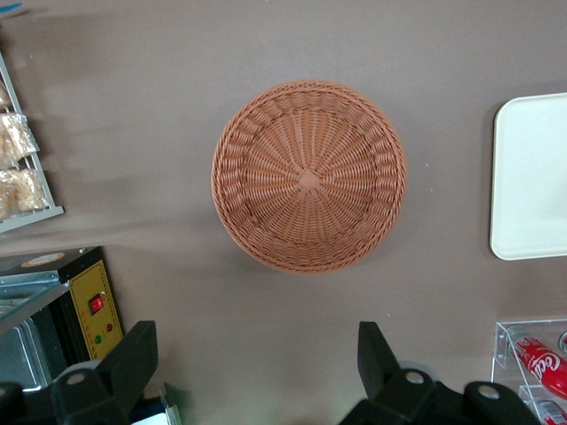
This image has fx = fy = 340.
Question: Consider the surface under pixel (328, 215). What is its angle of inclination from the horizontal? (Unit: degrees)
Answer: Approximately 2 deg.

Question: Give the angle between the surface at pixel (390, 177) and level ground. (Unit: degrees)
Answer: Approximately 57 deg.

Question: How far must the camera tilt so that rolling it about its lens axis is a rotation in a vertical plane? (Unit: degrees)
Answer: Approximately 77 deg.

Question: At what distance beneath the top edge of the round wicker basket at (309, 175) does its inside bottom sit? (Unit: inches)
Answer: Approximately 2 in.

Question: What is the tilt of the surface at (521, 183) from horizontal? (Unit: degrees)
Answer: Approximately 0 deg.

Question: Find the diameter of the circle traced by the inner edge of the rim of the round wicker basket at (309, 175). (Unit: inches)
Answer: Approximately 11 in.

